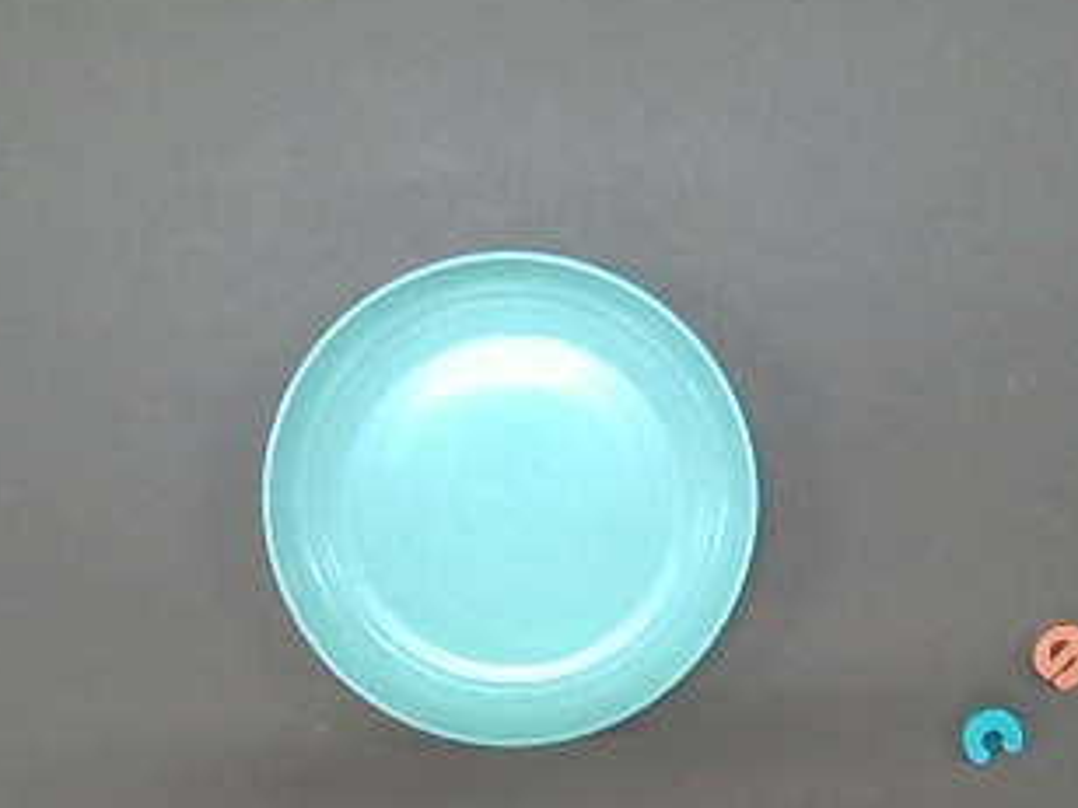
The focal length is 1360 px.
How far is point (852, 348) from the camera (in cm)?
55.2
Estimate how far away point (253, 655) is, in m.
0.576
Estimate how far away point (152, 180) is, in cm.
54.9
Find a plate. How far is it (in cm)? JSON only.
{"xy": [509, 470], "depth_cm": 55.7}
